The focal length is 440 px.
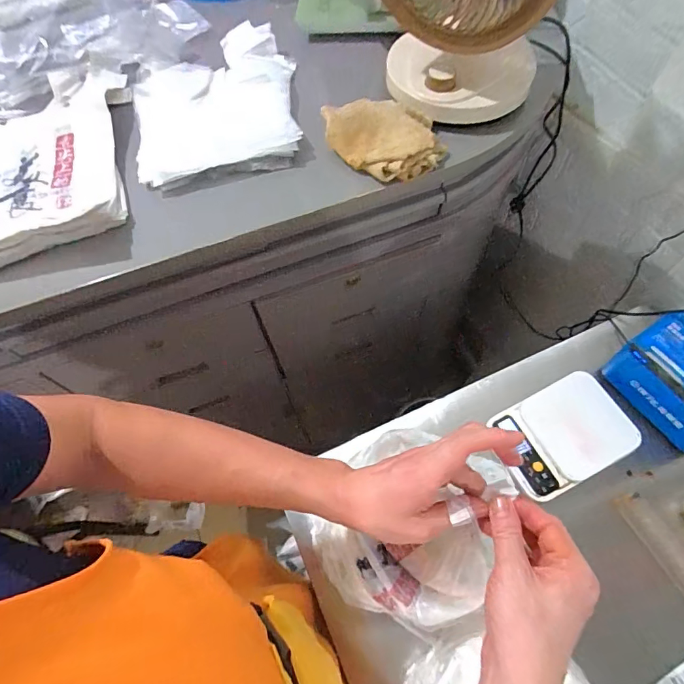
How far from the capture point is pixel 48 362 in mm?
592

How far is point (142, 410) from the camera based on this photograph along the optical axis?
0.40 m

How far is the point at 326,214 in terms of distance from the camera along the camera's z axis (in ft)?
1.78

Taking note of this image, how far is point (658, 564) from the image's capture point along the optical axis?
594mm

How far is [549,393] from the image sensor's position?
668mm

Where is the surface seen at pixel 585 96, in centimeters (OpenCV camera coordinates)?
(41.7, -42.0, 75.6)

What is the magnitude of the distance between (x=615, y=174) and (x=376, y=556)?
0.74 meters

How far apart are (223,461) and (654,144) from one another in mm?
761

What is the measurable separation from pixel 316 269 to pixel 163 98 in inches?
13.30

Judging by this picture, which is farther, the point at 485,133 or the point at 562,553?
the point at 485,133

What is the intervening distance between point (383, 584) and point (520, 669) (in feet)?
0.71

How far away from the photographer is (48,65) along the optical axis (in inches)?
25.62

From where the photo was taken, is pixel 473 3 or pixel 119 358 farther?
pixel 119 358

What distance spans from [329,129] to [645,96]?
18.75 inches

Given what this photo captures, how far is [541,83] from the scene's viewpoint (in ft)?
1.93

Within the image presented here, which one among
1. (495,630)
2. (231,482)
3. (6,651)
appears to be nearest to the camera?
(6,651)

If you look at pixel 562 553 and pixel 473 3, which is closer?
pixel 562 553

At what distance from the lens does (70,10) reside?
25.85 inches

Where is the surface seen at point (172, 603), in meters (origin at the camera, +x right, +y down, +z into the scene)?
(-0.109, 0.168, 0.284)

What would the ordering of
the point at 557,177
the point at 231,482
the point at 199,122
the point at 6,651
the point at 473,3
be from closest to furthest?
the point at 6,651 < the point at 231,482 < the point at 473,3 < the point at 199,122 < the point at 557,177

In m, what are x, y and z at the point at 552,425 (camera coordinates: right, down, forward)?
(0.308, 0.122, 0.649)

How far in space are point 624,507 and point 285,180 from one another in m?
0.65

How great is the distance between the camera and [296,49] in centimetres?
68.3
